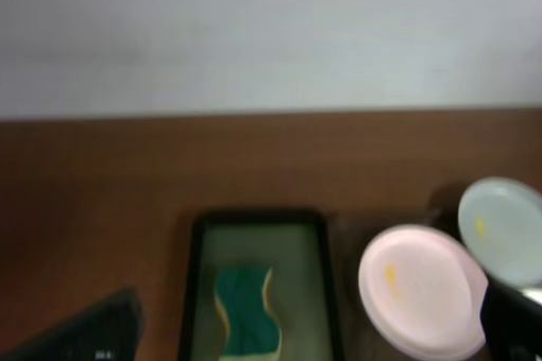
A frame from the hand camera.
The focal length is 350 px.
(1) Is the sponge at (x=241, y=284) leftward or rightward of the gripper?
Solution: left
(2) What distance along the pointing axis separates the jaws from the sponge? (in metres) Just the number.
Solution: 0.264
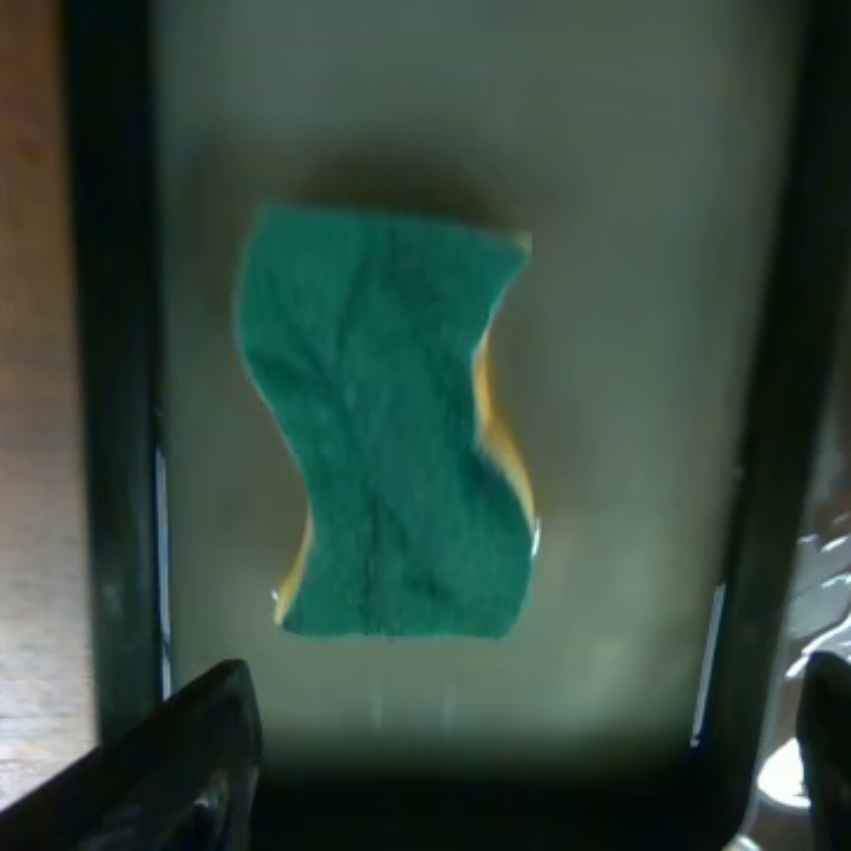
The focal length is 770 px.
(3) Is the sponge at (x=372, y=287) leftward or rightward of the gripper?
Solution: left
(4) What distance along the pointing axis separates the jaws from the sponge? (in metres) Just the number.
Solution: 0.118
